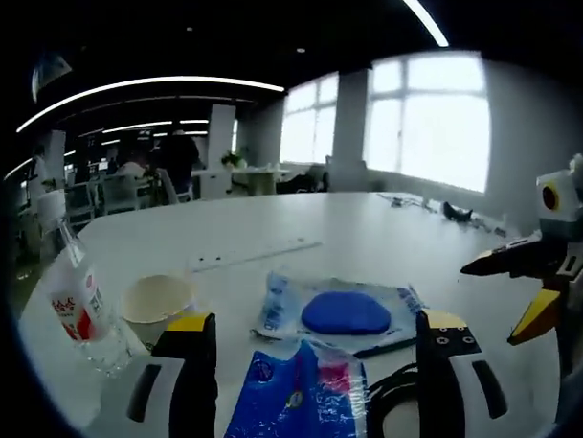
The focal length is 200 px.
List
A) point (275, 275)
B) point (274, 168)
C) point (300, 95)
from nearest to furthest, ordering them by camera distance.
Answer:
point (275, 275), point (274, 168), point (300, 95)

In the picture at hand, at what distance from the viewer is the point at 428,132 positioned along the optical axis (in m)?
1.838

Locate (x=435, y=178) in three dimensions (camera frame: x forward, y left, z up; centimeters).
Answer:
(187.1, -162.1, 48.5)

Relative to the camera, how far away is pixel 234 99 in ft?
15.219

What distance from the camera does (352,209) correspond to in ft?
2.667

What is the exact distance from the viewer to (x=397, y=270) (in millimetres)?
340

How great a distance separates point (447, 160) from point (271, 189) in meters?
2.589

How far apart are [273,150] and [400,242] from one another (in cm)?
465.1

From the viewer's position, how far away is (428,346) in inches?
2.29

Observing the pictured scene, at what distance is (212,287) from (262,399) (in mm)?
195

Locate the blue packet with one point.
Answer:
[299, 406]

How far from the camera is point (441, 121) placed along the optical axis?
5.439 ft

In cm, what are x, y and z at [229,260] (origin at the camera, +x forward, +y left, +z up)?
(36.4, 11.7, -7.6)

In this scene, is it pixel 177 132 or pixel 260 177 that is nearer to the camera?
pixel 177 132

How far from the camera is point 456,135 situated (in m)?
1.547

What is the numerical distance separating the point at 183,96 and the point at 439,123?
5170 mm

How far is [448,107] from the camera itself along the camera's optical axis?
153.6 centimetres

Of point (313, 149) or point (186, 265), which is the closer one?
point (186, 265)
